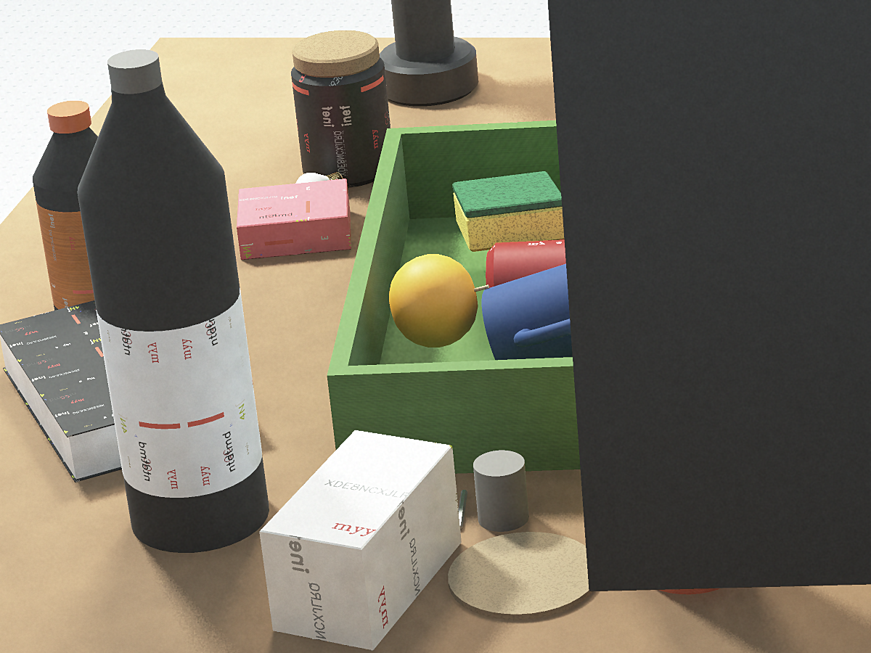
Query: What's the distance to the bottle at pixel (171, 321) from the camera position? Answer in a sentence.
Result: I'd say 1.55m.
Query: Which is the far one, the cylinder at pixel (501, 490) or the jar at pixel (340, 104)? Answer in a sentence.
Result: My answer is the jar.
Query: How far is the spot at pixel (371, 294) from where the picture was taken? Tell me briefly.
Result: Approximately 1.79m.
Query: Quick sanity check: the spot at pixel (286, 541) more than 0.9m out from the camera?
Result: Yes
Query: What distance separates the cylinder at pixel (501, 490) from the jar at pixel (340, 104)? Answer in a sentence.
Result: It comes to 0.55m.
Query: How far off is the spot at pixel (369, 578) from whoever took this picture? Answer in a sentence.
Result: I'd say 1.49m.
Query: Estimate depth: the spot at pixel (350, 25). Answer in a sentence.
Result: I'd say 4.29m.
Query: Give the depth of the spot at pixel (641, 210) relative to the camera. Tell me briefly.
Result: 1.28m or so.
